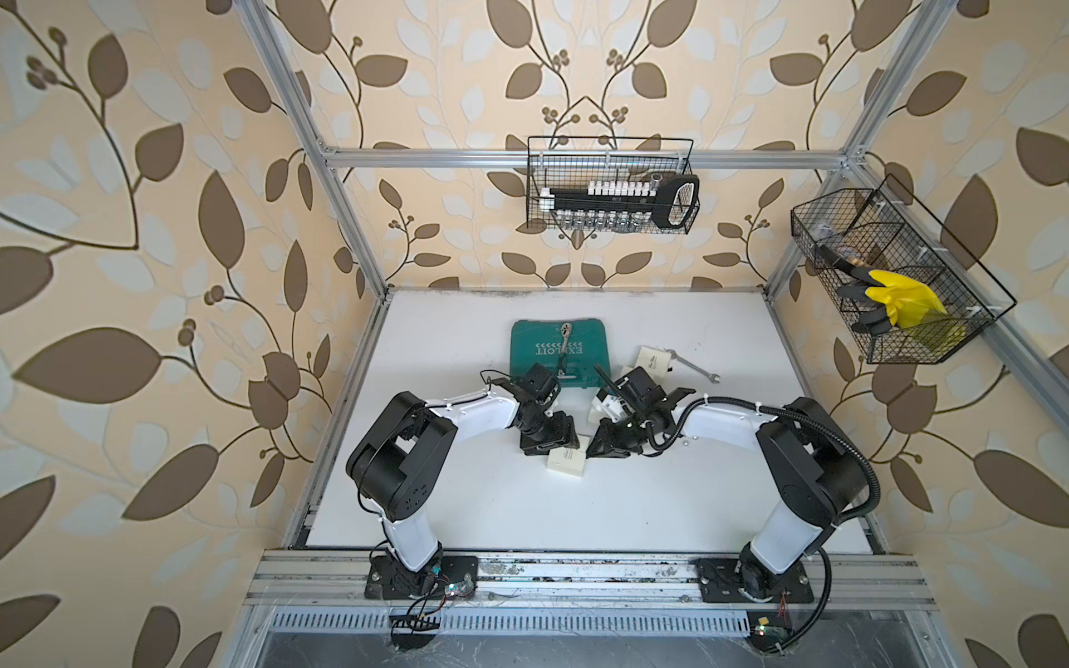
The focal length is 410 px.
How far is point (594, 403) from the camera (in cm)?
89.3
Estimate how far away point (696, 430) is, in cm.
63.1
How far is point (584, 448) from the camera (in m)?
0.88
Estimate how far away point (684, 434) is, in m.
0.67
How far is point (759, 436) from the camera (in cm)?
50.1
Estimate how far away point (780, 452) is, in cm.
47.5
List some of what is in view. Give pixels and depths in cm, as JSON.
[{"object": "aluminium front rail", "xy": [279, 581], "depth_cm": 75.9}, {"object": "silver open-end wrench", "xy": [714, 377], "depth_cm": 103.2}, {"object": "silver wrench on case", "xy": [565, 329], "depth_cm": 104.8}]
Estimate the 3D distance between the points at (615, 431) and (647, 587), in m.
0.28
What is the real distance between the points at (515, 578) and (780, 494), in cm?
50.2
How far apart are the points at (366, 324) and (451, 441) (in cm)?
84.9
